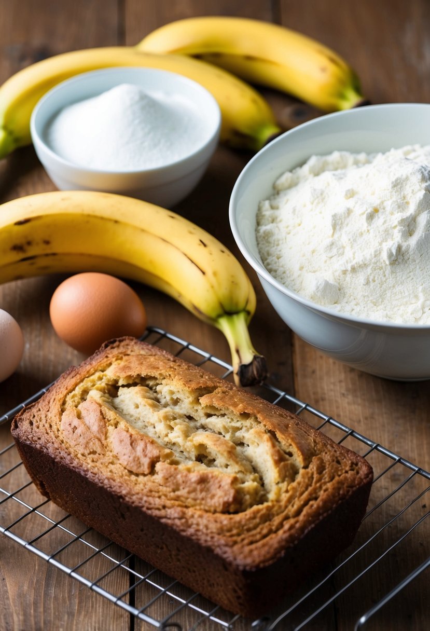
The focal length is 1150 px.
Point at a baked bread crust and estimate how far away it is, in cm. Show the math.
Position in the image: (193, 474)
Endpoints: (35, 403), (350, 542)
Size in pixels = √((350 − 35)² + (542 − 403)²) = 344 px
Physical size ≈ 17.0 cm
Distance = focal length × physical size ÷ size in pixels = 1150 × 17.0 ÷ 344 = 56.8 cm
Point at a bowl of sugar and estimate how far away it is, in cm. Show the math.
Position in the image: (126, 134)
Endpoints: (30, 128), (217, 136)
Size in pixels = √((217 − 30)² + (136 − 128)²) = 187 px
Physical size ≈ 11.9 cm
Distance = focal length × physical size ÷ size in pixels = 1150 × 11.9 ÷ 187 = 73.2 cm
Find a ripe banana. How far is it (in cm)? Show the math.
Position in the image: (263, 58)
Endpoints: (149, 33), (359, 86)
Size in pixels = √((359 − 149)² + (86 − 33)²) = 217 px
Physical size ≈ 16.1 cm
Distance = focal length × physical size ÷ size in pixels = 1150 × 16.1 ÷ 217 = 85.3 cm
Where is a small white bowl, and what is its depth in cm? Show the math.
Position in the image: (128, 181)
Endpoints: (30, 126), (216, 145)
Size in pixels = √((216 − 30)² + (145 − 126)²) = 187 px
Physical size ≈ 12.0 cm
Distance = focal length × physical size ÷ size in pixels = 1150 × 12.0 ÷ 187 = 73.8 cm
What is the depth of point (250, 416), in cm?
58.6
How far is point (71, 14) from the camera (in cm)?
91.5
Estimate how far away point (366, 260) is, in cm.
61.0
